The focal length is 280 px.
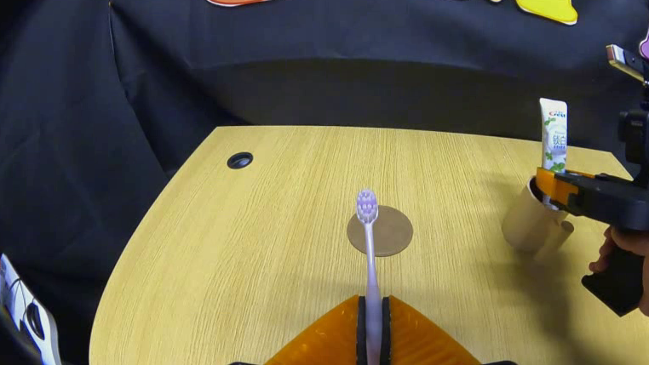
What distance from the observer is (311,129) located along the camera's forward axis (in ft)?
1.784

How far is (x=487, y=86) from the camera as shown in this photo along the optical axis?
392 millimetres

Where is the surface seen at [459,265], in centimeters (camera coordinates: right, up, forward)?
(16.0, -11.7, 28.3)

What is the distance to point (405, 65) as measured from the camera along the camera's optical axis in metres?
0.402

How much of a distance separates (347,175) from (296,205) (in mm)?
99

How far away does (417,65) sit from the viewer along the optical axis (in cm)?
39.6

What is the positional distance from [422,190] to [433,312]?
21.1 cm

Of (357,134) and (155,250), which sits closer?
(155,250)

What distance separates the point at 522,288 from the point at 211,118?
0.679 meters

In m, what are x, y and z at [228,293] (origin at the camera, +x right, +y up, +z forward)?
(-0.123, -0.150, 0.290)

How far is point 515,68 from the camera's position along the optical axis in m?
0.347

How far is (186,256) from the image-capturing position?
0.336 metres

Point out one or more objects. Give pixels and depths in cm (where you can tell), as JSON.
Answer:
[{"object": "counter", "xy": [244, 261], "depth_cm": 32.5}, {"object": "toothbrush", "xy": [370, 261]}, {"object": "cup", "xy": [530, 223], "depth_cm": 25.3}]

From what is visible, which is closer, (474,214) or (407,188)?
(474,214)

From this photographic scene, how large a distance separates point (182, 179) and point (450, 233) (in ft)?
1.546

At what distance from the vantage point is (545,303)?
0.213m

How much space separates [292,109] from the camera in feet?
1.683
